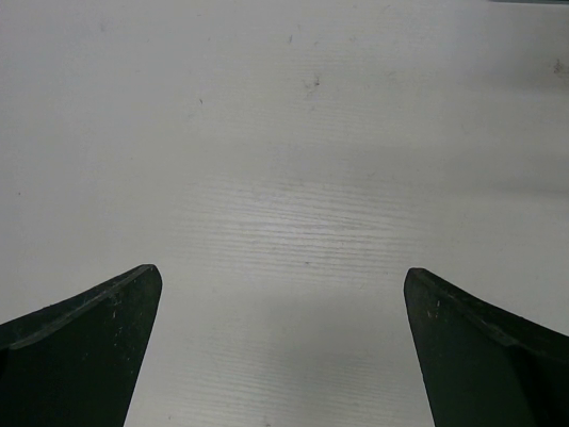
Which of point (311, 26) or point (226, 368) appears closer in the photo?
point (226, 368)

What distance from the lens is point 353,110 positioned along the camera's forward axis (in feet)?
1.088

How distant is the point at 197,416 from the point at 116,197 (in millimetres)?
184

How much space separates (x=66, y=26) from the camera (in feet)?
1.216

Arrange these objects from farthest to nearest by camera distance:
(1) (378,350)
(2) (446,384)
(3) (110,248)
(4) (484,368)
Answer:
(3) (110,248) → (1) (378,350) → (2) (446,384) → (4) (484,368)

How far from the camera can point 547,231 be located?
30.3 centimetres

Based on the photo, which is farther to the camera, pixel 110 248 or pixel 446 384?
pixel 110 248

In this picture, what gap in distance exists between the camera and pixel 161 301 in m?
0.325

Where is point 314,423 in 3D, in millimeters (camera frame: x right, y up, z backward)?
(22, -155, -300)

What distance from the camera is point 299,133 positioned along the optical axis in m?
0.333

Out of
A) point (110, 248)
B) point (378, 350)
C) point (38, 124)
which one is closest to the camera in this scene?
point (378, 350)

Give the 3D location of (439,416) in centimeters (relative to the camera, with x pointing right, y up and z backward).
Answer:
(4.3, -5.6, -11.1)

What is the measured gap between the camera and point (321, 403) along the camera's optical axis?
0.990 ft

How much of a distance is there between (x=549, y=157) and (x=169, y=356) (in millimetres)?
328

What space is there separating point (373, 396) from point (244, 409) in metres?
0.097

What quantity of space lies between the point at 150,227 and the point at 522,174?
0.957ft

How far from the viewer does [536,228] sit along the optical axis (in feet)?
0.997

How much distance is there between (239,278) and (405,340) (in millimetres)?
133

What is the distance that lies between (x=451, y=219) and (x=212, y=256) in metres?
0.185

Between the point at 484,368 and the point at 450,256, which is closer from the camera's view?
the point at 484,368

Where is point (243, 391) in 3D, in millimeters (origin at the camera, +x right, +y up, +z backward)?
(-31, -134, -309)

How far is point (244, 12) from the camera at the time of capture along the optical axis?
35.4cm

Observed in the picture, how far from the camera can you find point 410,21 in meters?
0.338
